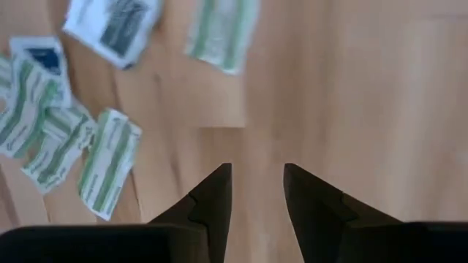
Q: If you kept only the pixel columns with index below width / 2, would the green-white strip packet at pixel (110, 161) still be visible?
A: yes
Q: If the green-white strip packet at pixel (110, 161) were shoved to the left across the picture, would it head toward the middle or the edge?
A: the edge
